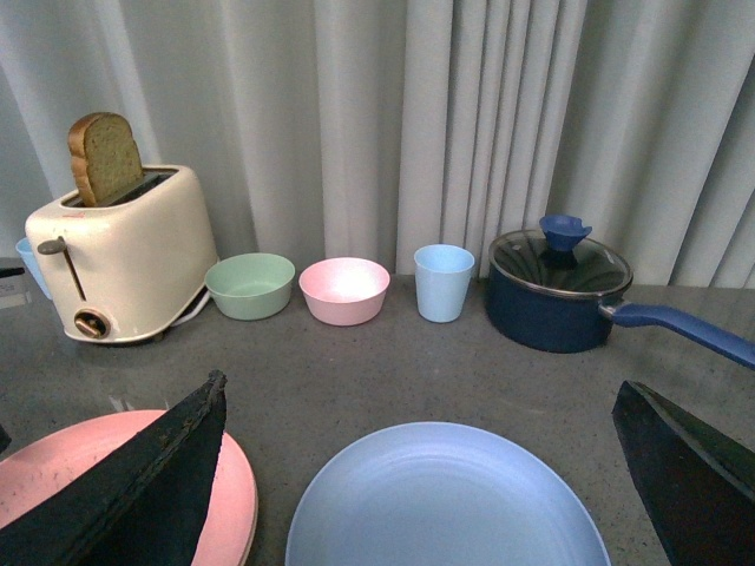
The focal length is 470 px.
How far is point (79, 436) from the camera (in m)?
0.407
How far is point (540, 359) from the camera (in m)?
0.551
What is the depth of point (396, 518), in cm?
36.7
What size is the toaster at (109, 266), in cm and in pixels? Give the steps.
Physical size ≈ 21.6 cm
Opposite edges: (49, 288), (211, 231)
Size in the image = √((211 - 49)² + (288 - 231)²) = 172 px
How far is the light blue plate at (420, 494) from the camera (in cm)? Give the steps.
Physical size ≈ 20.7 cm
Opposite edges: (304, 494), (573, 494)
Size in the image = 573 - 304 = 269 px
Distance from the camera = focal length × physical size / size in the image = 470 × 20.7 / 269 = 36.2 cm
